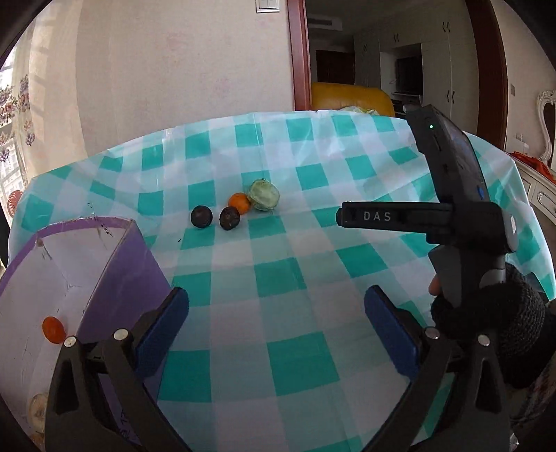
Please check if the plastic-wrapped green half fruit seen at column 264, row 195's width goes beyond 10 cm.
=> No
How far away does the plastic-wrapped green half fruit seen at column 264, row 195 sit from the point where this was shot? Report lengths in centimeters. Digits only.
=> 37.3
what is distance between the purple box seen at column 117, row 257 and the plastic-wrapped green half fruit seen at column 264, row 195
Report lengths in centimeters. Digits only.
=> 27.8
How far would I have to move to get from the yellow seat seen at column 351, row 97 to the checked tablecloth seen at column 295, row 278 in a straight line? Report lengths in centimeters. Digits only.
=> 143.6
